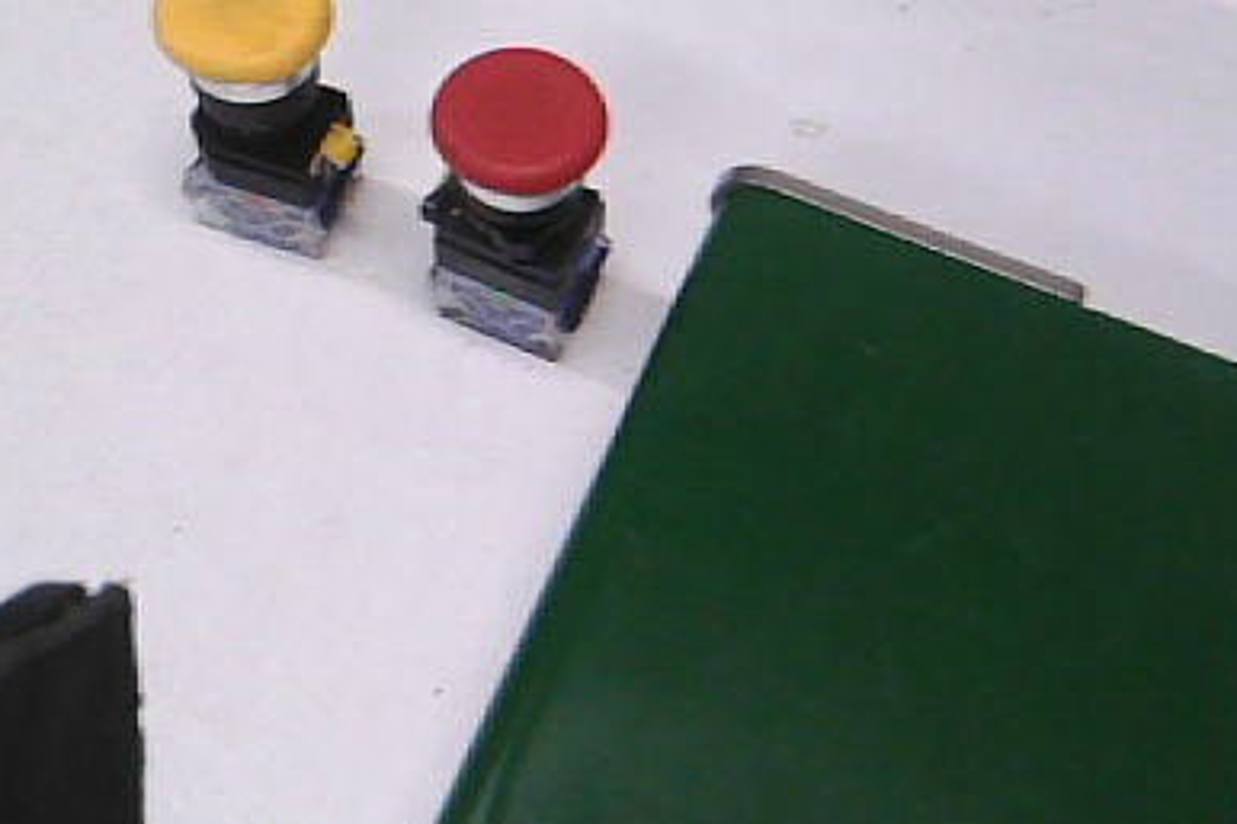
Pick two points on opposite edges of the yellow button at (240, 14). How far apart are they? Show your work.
Physical size ≈ 3.7 cm
Endpoints: (155, 14), (331, 14)
Size in the image = 331 - 155 = 176 px
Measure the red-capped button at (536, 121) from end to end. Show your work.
Physical size ≈ 3.6 cm
Endpoints: (434, 121), (607, 121)
Size in the image = 607 - 434 = 173 px
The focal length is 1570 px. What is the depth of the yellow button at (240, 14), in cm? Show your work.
Distance = focal length × physical size / size in the image = 1570 × 3.7 / 176 = 33.0 cm
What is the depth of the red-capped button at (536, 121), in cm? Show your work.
Distance = focal length × physical size / size in the image = 1570 × 3.6 / 173 = 32.7 cm
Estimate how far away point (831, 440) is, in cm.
30.6
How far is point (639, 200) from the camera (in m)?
0.412
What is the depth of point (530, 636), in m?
0.284
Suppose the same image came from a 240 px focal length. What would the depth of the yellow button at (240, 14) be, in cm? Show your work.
Distance = focal length × physical size / size in the image = 240 × 3.7 / 176 = 5.0 cm
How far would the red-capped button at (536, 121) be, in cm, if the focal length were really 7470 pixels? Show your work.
Distance = focal length × physical size / size in the image = 7470 × 3.6 / 173 = 155.4 cm
